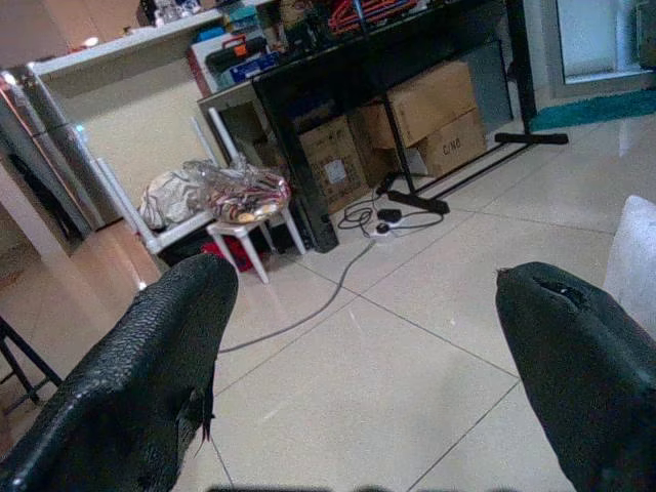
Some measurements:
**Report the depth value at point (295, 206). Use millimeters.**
Close to 1621 millimeters.

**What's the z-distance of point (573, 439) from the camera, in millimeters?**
That's 75 millimeters.

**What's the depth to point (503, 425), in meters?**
Roughly 0.773 meters.

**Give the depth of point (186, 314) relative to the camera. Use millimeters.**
73 millimeters.

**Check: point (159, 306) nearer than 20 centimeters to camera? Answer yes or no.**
yes

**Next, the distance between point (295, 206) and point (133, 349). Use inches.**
Roughly 61.8 inches in a straight line.

